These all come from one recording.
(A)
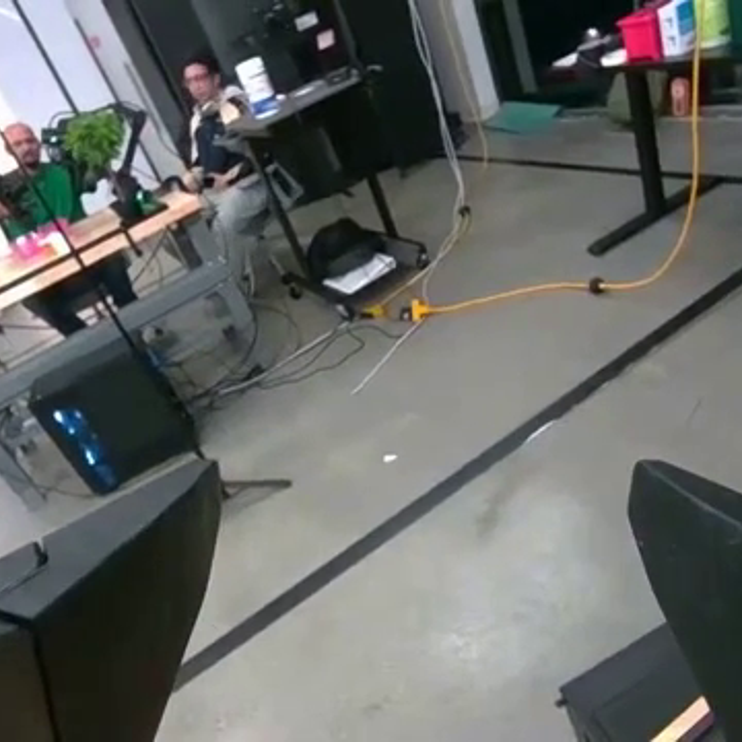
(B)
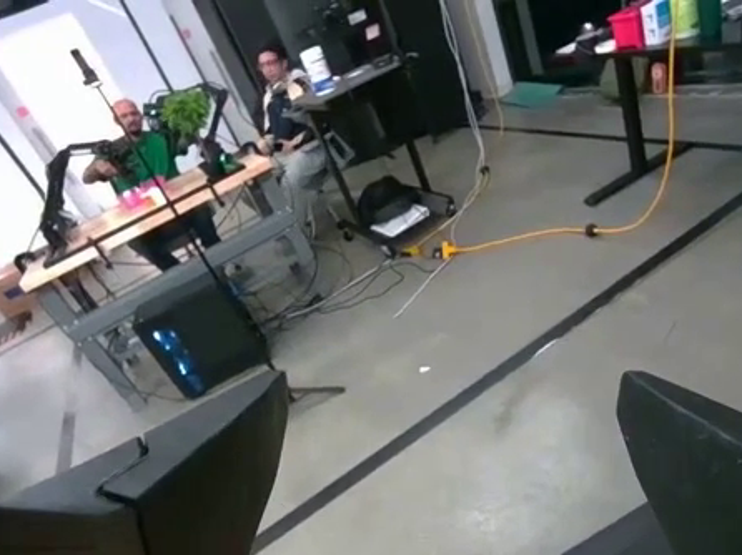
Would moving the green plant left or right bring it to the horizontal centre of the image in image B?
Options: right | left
right
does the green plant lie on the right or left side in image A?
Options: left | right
left
